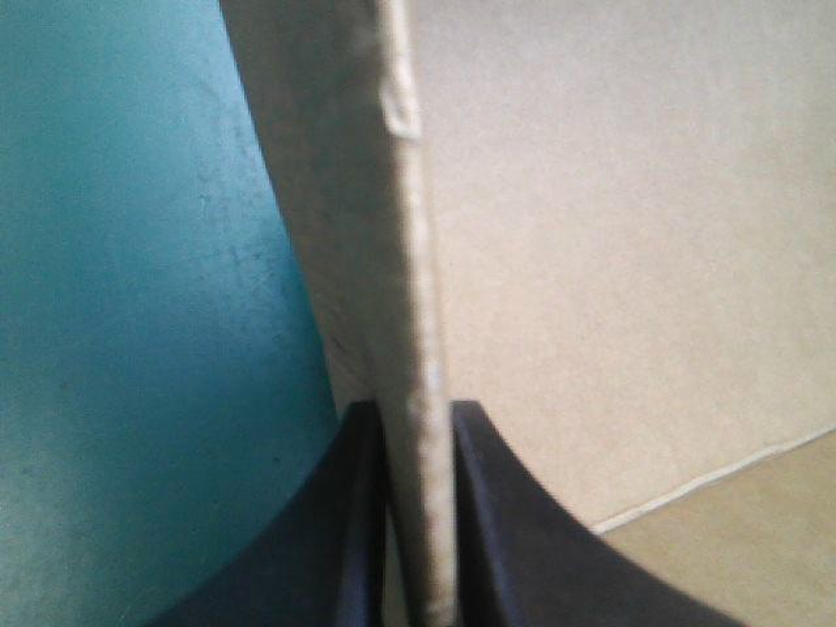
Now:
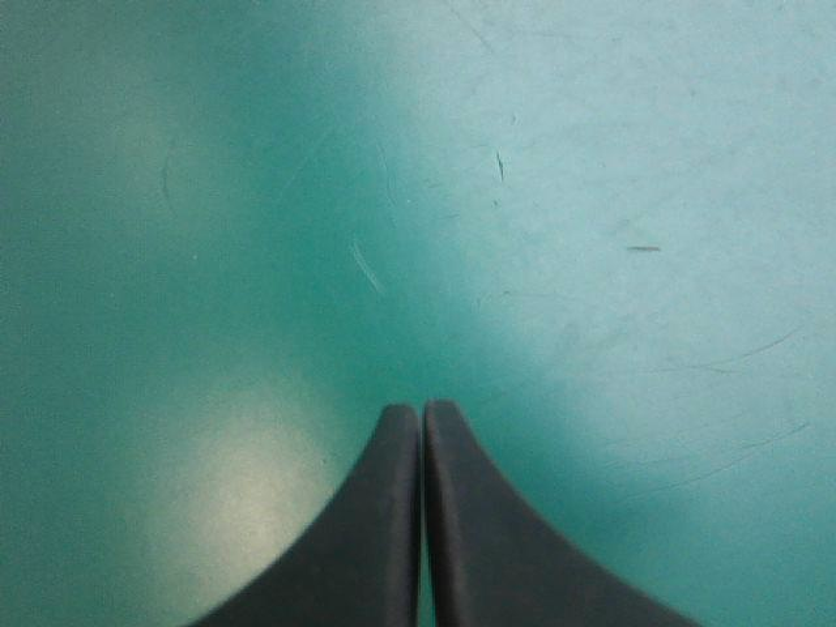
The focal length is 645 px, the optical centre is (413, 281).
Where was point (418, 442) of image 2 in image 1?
on the gripper
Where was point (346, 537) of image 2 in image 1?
on the gripper
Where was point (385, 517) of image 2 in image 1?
on the gripper
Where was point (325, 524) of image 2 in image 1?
on the gripper
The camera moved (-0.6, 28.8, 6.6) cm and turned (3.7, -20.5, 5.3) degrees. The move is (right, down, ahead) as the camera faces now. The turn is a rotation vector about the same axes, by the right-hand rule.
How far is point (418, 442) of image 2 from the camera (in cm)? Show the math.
Same point in image 1: it moves with the camera, so can't triangulate
Depth ≈ 10.0 cm
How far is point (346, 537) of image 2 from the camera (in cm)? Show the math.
Same point in image 1: it moves with the camera, so can't triangulate
Depth ≈ 7.5 cm
